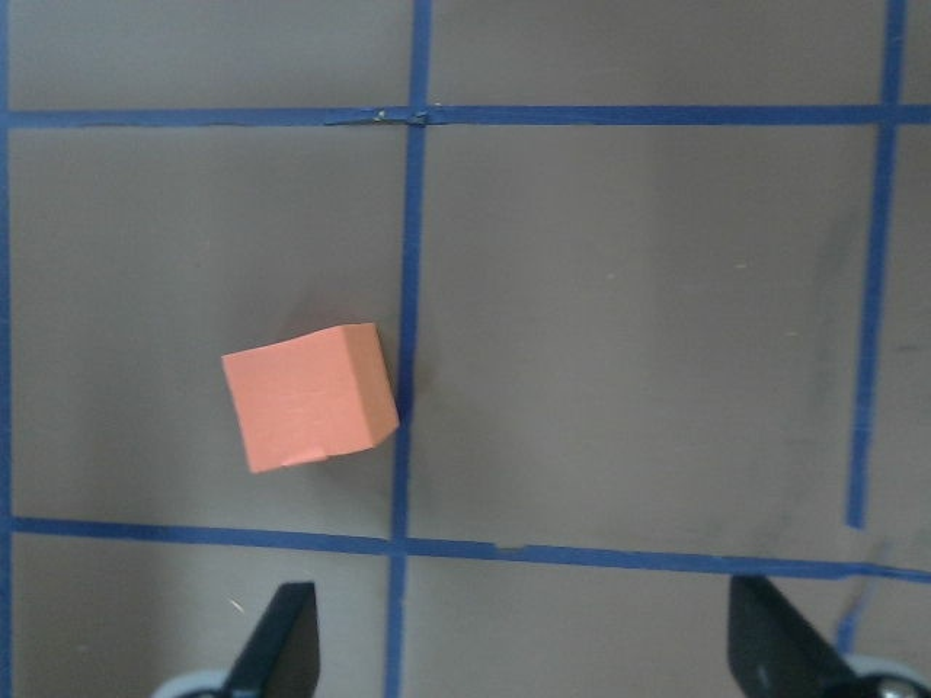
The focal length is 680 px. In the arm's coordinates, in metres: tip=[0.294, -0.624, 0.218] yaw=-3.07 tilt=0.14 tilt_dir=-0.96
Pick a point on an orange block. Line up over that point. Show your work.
Orange block: pixel (312, 393)
Spot straight below the gripper: (522, 461)
Offset right in the image ≈ -0.097 m
Offset up in the image ≈ 0.043 m
Image right, in the arm's axes = (cos(yaw), sin(yaw)) = (cos(-3.07), sin(-3.07)) = (-0.997, -0.072)
Image up, in the arm's axes = (-sin(yaw), cos(yaw)) = (0.072, -0.997)
Move = offset right * image right + offset up * image up = -0.097 * (-0.997, -0.072) + 0.043 * (0.072, -0.997) = (0.100, -0.036) m
New position = tip + move = (0.294, -0.624) + (0.100, -0.036) = (0.394, -0.660) m
Length of the move = sqrt(0.100^2 + (-0.036)^2) = 0.106 m
Lined up before the move (within 0.02 m)? 0.106 >= 0.02, so no
